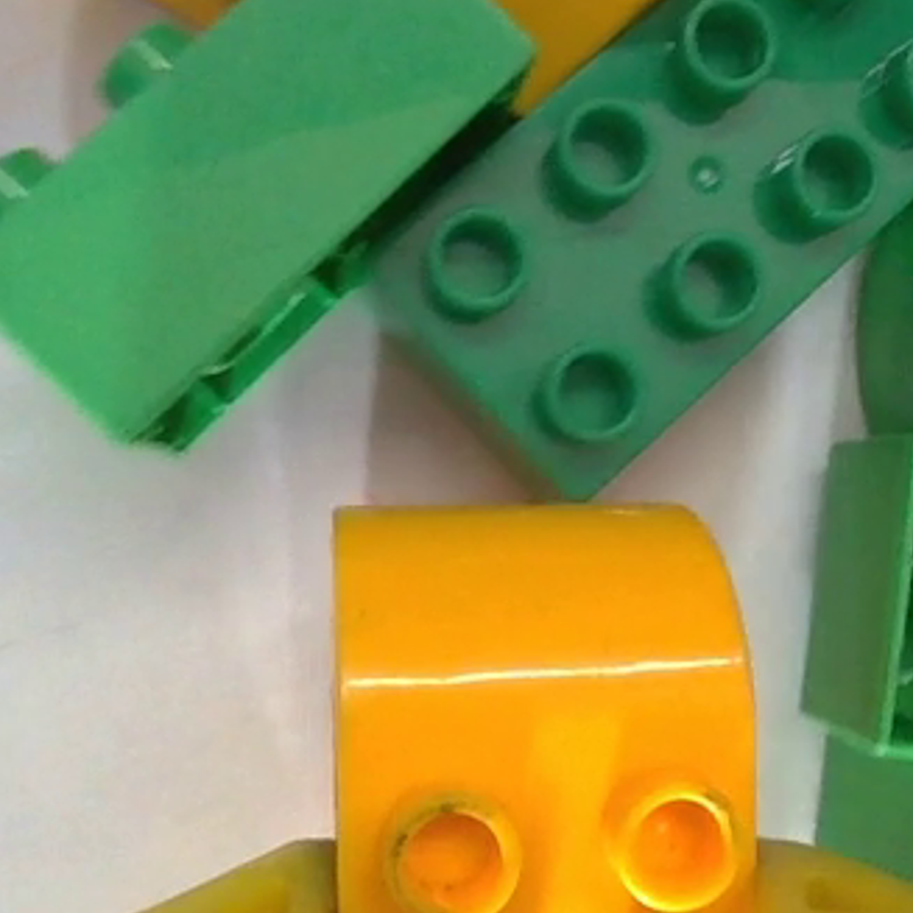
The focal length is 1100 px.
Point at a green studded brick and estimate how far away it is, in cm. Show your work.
Location: (696, 194)
Endpoints: (585, 69), (801, 302)
Size in the image = sqrt((801 - 585)^2 + (302 - 69)^2) = 318 px
Physical size ≈ 3.0 cm
Distance = focal length * physical size / size in the image = 1100 * 3.0 / 318 = 10.4 cm
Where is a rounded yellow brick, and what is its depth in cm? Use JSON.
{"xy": [537, 668], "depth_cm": 7.7}
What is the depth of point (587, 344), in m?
0.10
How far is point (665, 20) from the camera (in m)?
0.10
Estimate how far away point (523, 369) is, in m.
0.10
